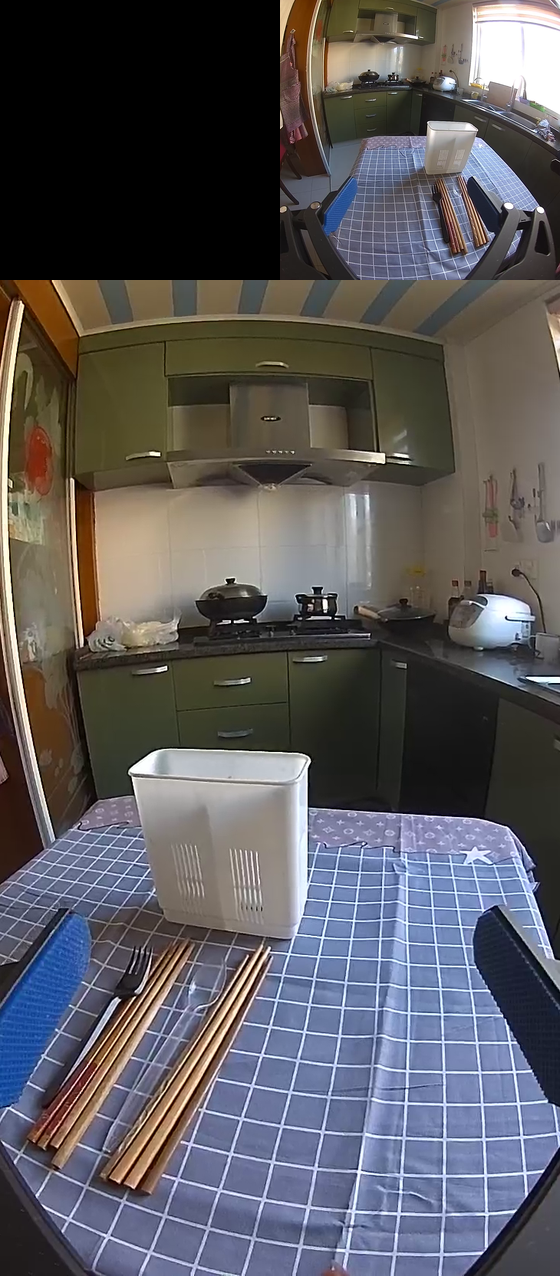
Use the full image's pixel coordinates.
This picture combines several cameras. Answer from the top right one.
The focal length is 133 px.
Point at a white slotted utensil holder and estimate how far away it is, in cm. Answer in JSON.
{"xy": [450, 147], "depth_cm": 36.2}
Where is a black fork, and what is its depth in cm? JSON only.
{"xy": [439, 211], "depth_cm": 29.1}
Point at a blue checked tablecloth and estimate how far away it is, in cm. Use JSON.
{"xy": [391, 194], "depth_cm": 33.4}
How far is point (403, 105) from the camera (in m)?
1.970
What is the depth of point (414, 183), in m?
0.373
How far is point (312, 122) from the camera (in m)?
0.944
